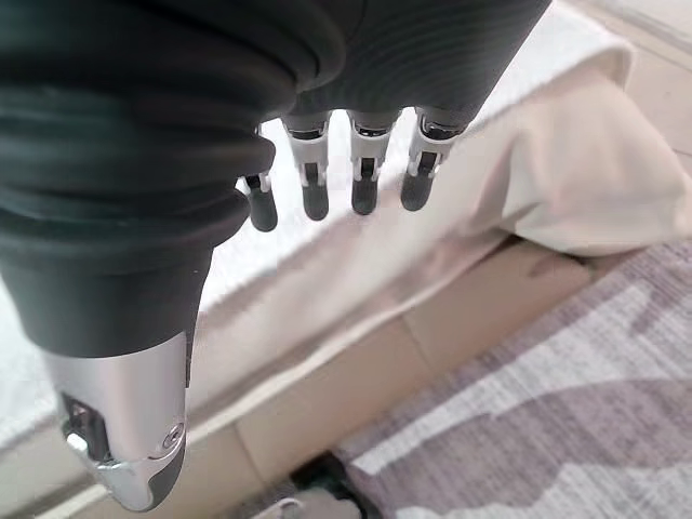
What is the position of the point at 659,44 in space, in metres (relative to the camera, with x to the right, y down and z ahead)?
(0.818, -0.575, 0.827)

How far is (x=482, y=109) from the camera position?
266 millimetres

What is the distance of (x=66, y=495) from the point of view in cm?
32.9

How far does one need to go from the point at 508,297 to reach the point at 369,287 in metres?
0.19

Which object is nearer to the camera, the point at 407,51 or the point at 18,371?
the point at 407,51

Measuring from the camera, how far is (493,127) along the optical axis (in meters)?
0.28

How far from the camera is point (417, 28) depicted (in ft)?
0.24

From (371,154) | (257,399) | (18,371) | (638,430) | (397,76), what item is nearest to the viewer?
(397,76)

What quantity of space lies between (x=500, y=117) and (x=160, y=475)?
31.5cm

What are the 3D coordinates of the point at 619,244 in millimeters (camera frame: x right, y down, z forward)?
(342, -37, 405)

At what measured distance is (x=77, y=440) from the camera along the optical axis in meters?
0.06

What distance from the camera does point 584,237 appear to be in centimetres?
39.2

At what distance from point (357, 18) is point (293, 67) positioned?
0.02m

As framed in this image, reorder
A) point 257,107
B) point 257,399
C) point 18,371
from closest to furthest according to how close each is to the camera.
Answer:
point 257,107, point 18,371, point 257,399

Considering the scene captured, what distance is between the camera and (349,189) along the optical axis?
26.2 centimetres

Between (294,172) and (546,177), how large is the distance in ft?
0.79

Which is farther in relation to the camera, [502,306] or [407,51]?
[502,306]

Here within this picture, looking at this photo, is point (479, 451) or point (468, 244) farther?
point (479, 451)

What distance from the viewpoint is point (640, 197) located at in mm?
377

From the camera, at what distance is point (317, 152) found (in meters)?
0.13

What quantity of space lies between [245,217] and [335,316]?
269 millimetres

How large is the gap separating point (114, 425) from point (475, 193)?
0.31 metres

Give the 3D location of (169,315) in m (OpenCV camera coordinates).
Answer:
(-0.030, 0.007, 0.064)
